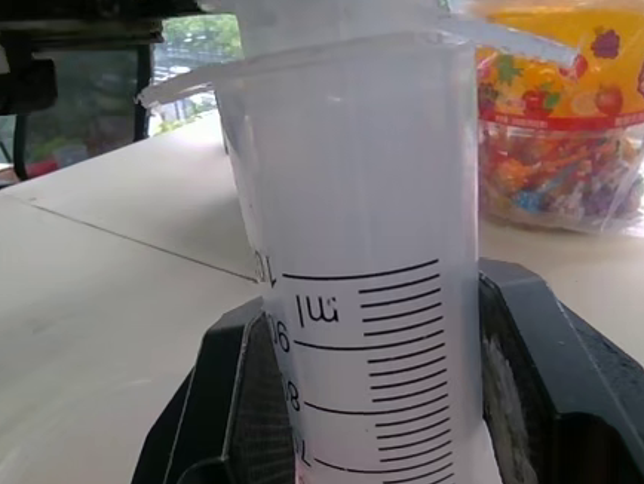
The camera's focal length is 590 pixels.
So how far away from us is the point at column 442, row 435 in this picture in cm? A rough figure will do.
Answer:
9
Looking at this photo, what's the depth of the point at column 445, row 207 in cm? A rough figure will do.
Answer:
8
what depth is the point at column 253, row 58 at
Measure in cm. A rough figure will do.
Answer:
8
